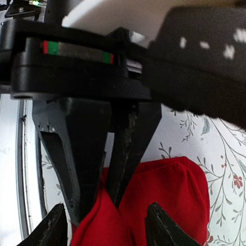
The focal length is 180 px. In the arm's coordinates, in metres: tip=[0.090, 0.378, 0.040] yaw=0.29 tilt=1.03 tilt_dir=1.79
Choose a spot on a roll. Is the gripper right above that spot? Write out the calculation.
Roll: pixel (170, 189)
Going straight down, the gripper lands at: (102, 214)
Gap right in the image ≈ 0.054 m
Gap up in the image ≈ 0.015 m
Image right, in the arm's axes = (cos(yaw), sin(yaw)) = (cos(0.29), sin(0.29)) = (0.958, 0.286)
Image up, in the arm's axes = (-sin(yaw), cos(yaw)) = (-0.286, 0.958)
Move = gap right × image right + gap up × image up = 0.054 × (0.958, 0.286) + 0.015 × (-0.286, 0.958) = (0.047, 0.030) m
Target = tip + move = (0.090, 0.378) + (0.047, 0.030) = (0.137, 0.408) m
Length of the move = √(0.047² + 0.030²) = 0.056 m
Lined up (within 0.02 m)? 0.056 ≥ 0.02, so no
